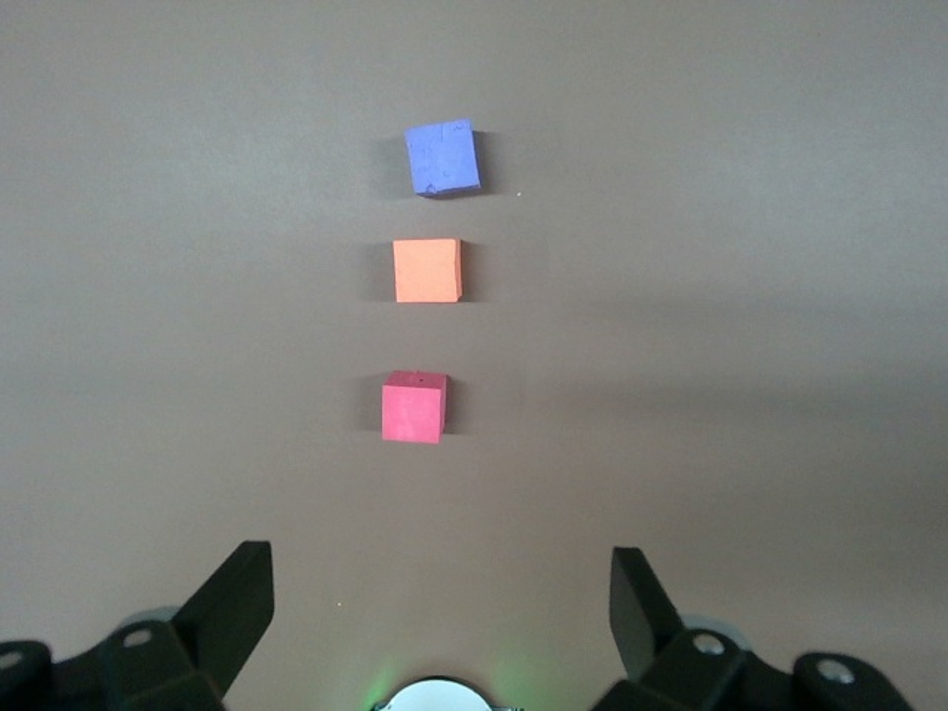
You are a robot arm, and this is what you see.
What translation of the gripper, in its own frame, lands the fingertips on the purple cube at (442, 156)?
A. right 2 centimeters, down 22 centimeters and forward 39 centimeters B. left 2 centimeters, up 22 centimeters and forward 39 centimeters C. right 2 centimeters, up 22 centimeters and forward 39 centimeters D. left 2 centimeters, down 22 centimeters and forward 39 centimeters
B. left 2 centimeters, up 22 centimeters and forward 39 centimeters
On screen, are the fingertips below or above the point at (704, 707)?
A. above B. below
A. above
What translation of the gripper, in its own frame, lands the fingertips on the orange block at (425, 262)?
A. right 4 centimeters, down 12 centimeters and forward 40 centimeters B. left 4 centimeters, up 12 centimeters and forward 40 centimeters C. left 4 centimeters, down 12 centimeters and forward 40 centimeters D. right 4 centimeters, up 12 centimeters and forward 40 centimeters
B. left 4 centimeters, up 12 centimeters and forward 40 centimeters
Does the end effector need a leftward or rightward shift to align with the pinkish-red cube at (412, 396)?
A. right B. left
B. left
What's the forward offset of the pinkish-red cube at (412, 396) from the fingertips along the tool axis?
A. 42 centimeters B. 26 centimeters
A. 42 centimeters
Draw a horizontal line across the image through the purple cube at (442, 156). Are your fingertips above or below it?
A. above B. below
B. below
